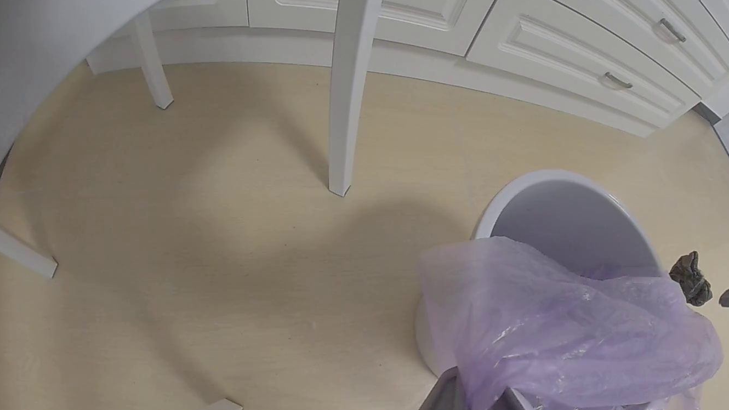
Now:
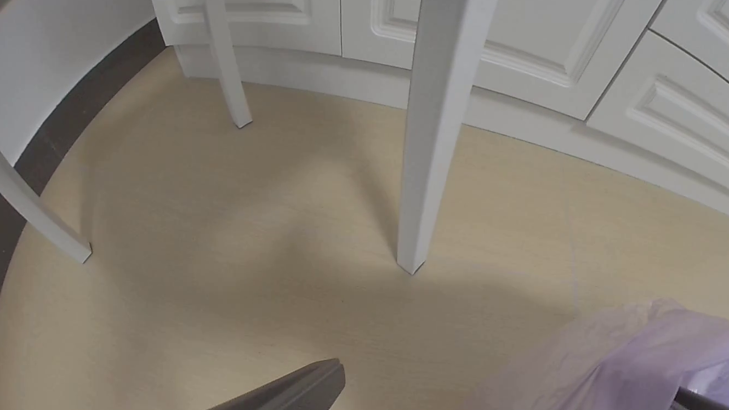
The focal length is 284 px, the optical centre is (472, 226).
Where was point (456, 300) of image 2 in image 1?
[379, 209]
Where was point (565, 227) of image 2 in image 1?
[457, 144]
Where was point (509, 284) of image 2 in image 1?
[418, 192]
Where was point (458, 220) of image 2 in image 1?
[370, 150]
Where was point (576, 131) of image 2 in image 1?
[458, 66]
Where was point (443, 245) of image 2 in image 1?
[362, 171]
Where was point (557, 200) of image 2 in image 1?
[448, 124]
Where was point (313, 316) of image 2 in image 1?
[273, 243]
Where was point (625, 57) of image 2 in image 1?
[492, 3]
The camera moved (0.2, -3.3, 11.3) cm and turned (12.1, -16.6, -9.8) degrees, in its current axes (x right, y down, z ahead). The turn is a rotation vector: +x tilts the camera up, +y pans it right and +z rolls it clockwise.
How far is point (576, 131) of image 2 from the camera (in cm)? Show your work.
Same point in image 1: (458, 66)
Lens distortion: too large to triangulate
Estimated depth: about 46.8 cm
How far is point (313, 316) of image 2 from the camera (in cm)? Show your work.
Same point in image 1: (273, 243)
Lens distortion: too large to triangulate
Estimated depth: about 27.0 cm
